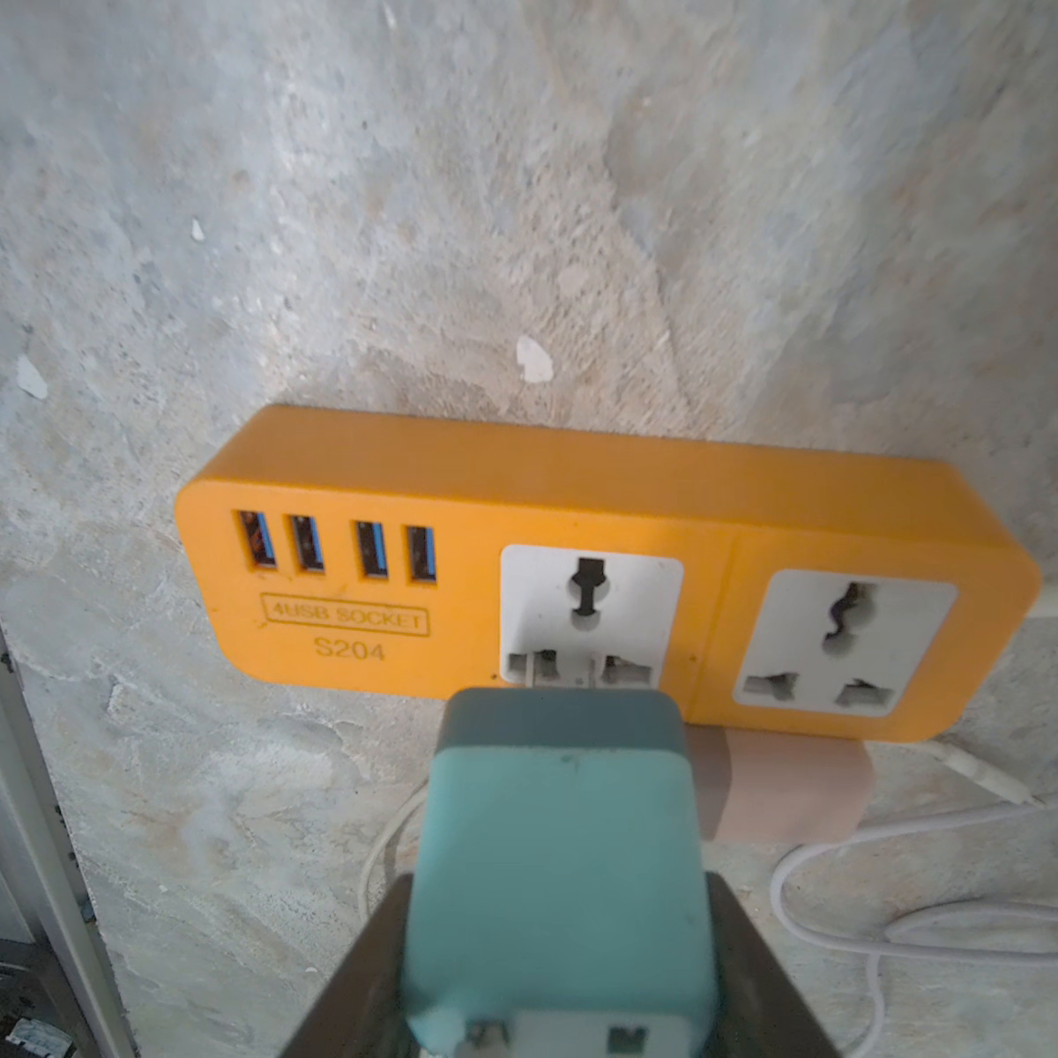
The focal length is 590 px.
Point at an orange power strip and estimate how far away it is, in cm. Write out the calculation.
Pixel: (416, 556)
Edge pixels: (182, 539), (1026, 611)
Apparent size = √((1026 − 182)² + (611 − 539)²) = 847 px
Physical size ≈ 15.7 cm
Depth = focal length × physical size ÷ apparent size = 590 × 15.7 ÷ 847 = 10.9 cm
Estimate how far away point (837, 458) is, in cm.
12.4
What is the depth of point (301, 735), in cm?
19.0
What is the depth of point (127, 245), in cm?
11.4
